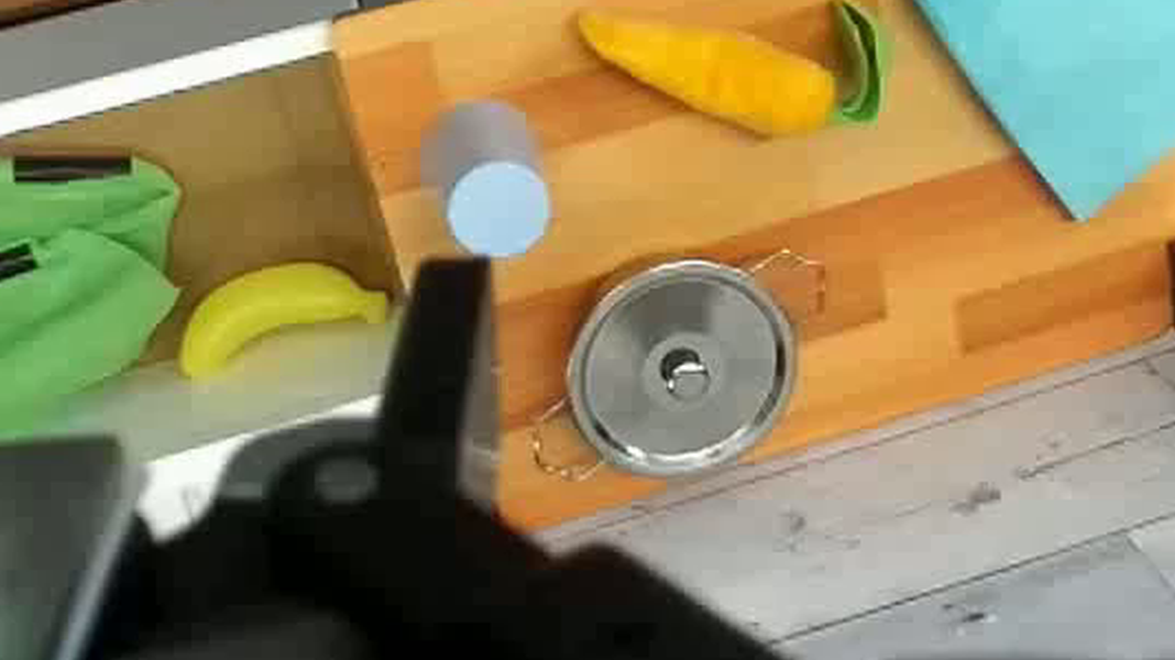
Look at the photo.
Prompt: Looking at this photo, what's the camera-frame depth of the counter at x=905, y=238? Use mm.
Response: Estimated at 713 mm.

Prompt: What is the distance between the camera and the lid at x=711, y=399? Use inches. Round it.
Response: About 28 in from the camera.

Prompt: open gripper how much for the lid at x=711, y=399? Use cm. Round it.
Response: Around 10 cm, I'd say.

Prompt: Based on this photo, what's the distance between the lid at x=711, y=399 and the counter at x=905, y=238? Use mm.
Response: Roughly 111 mm.

